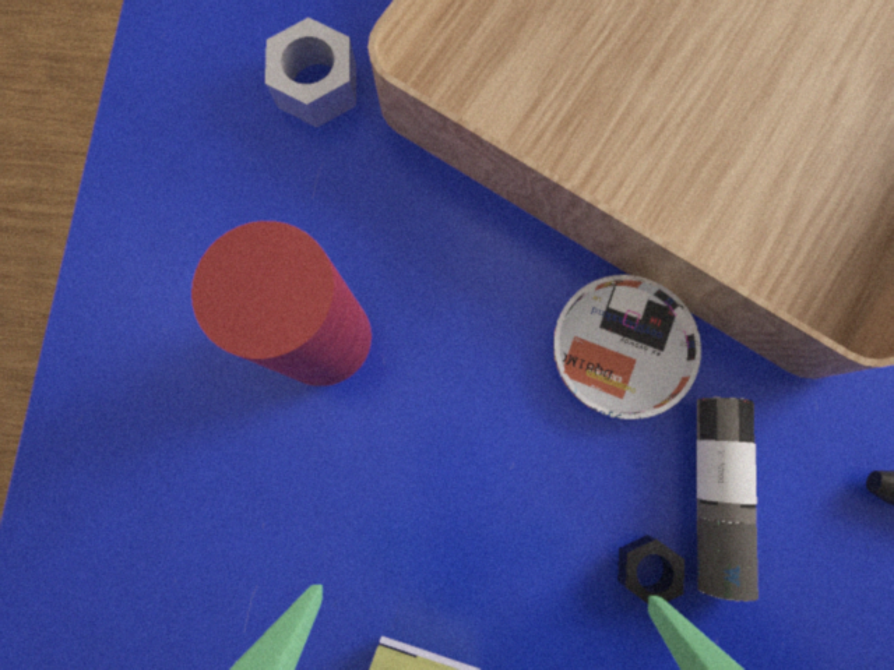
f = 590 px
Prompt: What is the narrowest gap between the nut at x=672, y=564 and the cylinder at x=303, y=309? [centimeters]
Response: 11.3

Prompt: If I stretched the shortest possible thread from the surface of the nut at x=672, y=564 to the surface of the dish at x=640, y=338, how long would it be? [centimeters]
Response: 4.1

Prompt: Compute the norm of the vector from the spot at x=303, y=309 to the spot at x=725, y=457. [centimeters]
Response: 14.6

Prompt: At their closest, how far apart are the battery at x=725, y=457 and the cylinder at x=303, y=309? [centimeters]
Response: 12.0

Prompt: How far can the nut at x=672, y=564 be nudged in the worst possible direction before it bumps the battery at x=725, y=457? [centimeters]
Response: 0.5

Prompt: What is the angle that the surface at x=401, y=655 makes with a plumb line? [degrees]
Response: 0

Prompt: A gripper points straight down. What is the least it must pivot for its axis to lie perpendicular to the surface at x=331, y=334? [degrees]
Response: 90

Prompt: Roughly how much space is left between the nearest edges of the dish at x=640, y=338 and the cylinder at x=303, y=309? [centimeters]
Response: 6.8

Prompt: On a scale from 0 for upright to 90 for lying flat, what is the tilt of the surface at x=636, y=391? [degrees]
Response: 90

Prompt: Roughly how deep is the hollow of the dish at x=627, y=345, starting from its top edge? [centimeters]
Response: 0.6

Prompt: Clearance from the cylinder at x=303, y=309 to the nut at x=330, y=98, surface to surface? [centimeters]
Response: 6.8

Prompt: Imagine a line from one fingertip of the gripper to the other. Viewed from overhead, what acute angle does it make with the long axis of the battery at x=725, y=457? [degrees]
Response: 88

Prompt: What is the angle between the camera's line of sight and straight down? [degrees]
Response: 11

